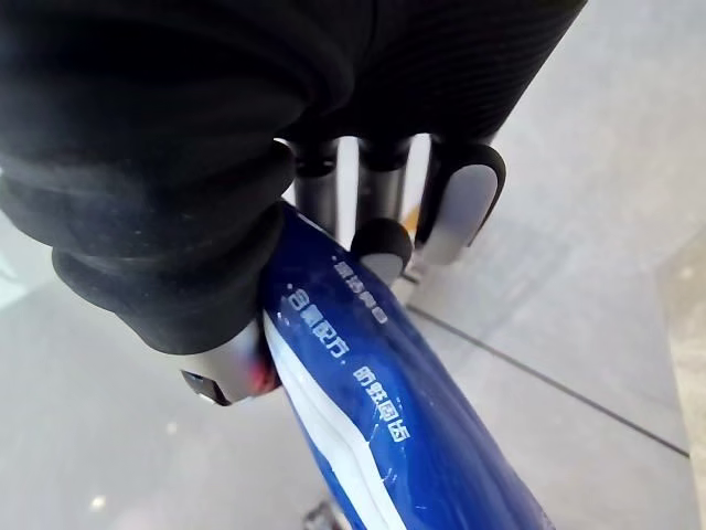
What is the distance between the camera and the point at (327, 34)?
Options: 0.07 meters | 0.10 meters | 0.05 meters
0.05 meters

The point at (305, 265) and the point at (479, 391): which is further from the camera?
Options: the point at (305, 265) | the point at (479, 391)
the point at (479, 391)

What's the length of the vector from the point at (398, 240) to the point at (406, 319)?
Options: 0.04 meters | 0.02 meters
0.04 meters

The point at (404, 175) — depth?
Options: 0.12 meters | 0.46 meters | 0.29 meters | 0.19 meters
0.12 meters

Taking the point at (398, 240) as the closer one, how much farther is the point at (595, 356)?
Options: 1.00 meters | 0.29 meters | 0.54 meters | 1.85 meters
0.29 meters

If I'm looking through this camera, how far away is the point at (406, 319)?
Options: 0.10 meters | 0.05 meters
0.10 meters

